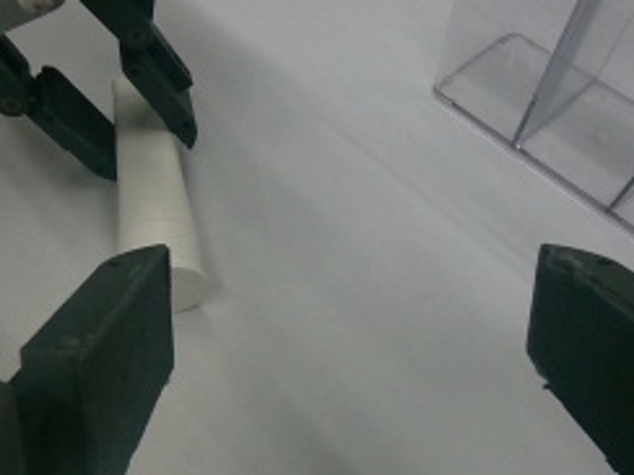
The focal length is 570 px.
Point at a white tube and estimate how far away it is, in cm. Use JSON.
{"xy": [154, 203], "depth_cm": 17.4}
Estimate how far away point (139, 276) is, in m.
0.084
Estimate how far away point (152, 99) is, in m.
0.182
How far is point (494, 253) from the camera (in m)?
0.191
